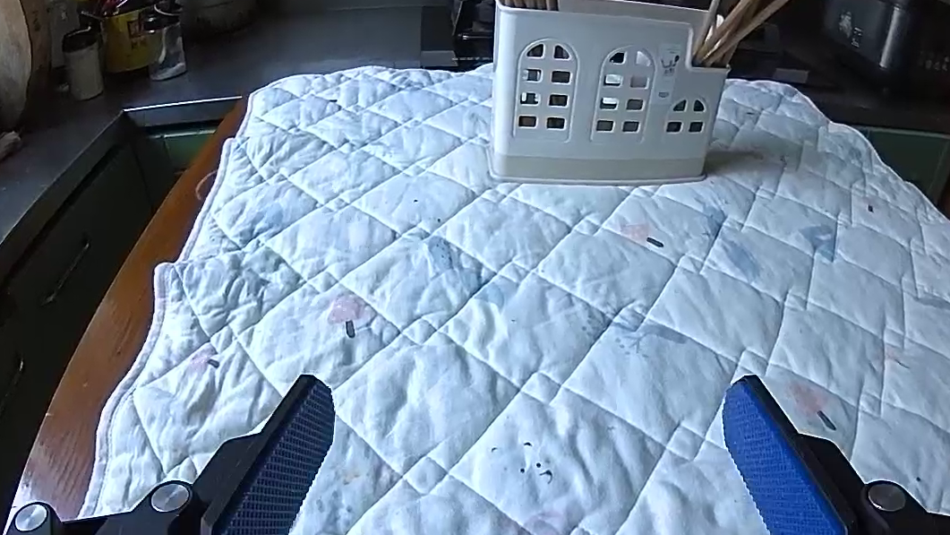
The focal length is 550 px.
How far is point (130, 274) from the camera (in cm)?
33.1
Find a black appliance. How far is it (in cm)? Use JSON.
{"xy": [892, 31], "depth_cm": 86.5}
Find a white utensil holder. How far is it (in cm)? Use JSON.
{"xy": [599, 91], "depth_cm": 41.5}
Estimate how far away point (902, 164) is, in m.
0.915
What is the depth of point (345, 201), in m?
0.417
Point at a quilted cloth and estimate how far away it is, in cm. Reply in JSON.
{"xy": [529, 529], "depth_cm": 21.1}
